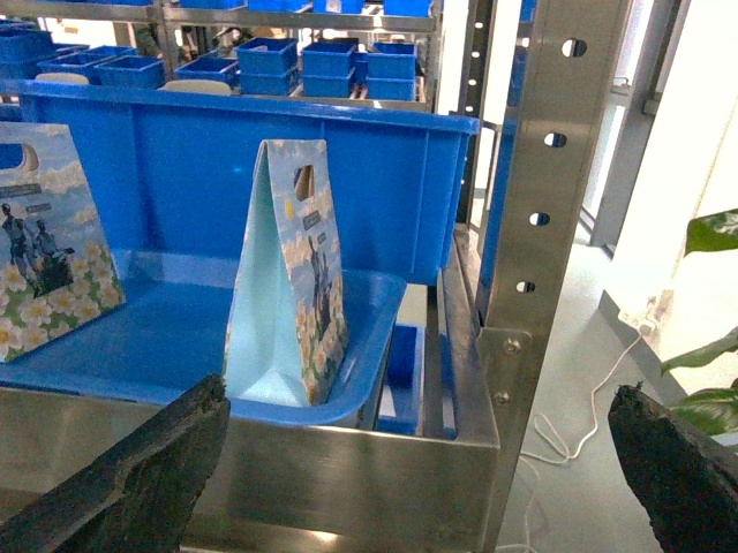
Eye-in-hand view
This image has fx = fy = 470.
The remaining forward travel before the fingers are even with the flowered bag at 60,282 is 22 cm.
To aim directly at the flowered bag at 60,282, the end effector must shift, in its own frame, down.
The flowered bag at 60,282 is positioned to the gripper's left.
